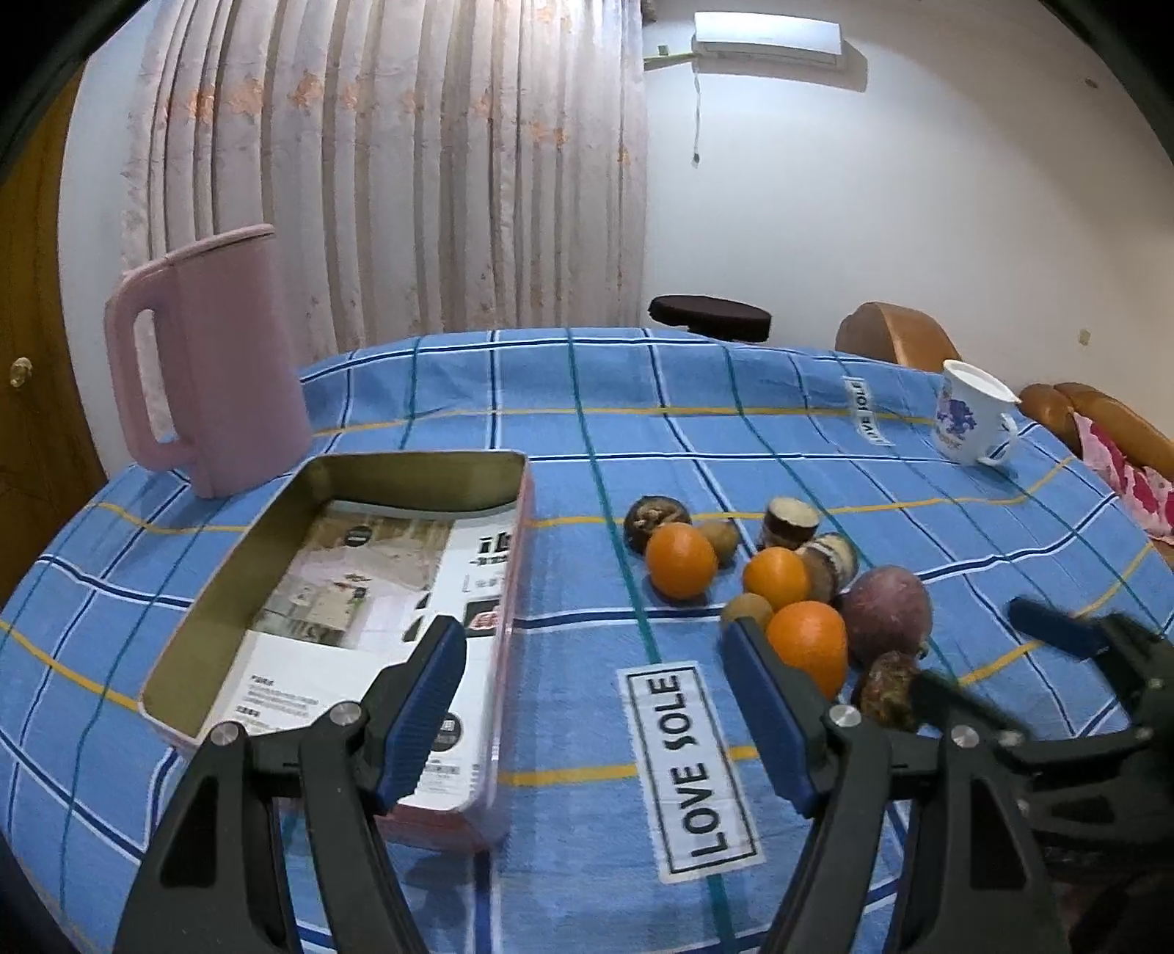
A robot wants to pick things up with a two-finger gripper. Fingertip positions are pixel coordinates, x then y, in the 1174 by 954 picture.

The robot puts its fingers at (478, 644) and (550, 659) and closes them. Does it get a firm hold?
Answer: Yes

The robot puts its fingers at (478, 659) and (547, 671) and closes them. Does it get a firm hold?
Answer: Yes

